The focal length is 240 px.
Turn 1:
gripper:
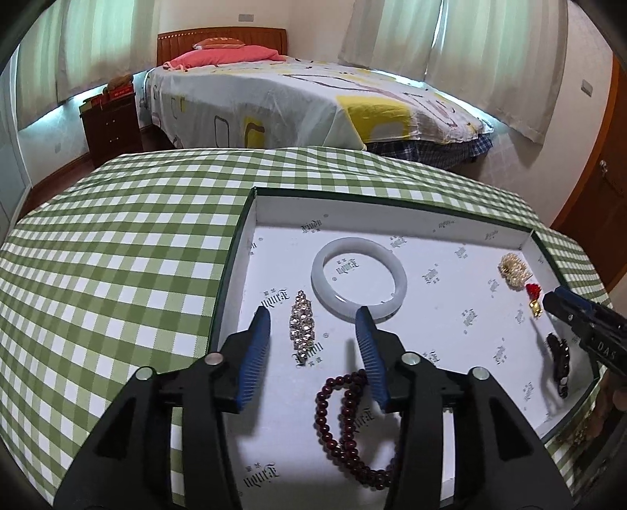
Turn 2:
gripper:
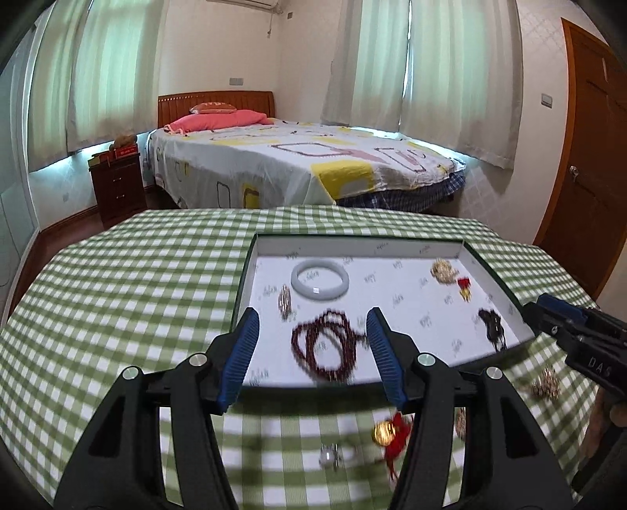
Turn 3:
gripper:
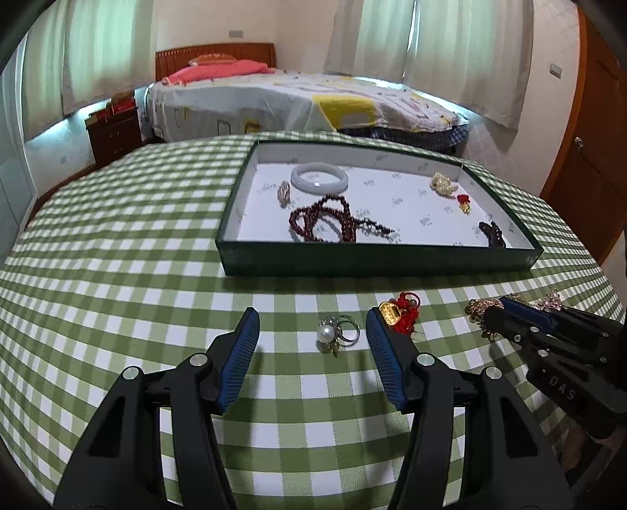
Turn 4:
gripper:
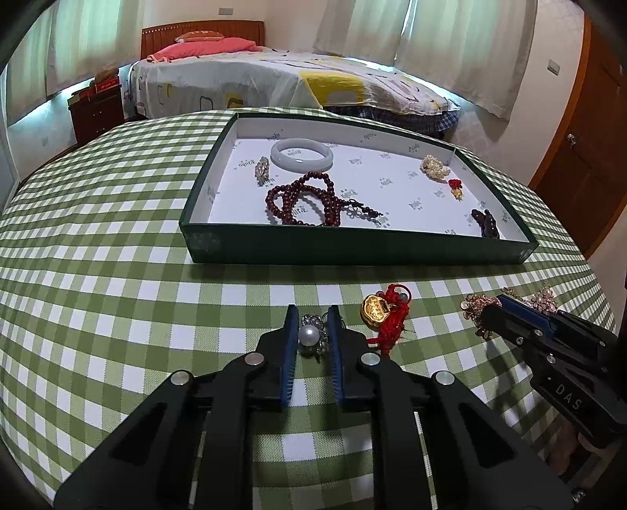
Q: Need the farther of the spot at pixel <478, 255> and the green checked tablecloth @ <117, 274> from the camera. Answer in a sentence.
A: I think the spot at pixel <478, 255>.
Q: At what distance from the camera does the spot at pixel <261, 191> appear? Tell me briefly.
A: Maybe 0.203m.
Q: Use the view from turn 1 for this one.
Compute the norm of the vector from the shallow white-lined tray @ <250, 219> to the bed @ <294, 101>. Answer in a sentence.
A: The distance is about 0.325m.
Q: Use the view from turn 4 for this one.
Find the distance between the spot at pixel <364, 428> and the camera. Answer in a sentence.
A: Its depth is about 0.096m.
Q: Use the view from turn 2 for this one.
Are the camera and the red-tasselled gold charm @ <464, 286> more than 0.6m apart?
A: nope
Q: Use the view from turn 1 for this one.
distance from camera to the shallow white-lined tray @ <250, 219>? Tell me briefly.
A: Maybe 0.173m.
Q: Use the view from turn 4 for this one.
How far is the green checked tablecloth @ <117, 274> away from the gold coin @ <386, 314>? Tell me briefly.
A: 0.181m
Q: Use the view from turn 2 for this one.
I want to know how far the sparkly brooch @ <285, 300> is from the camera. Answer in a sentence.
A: I'd say 0.260m.
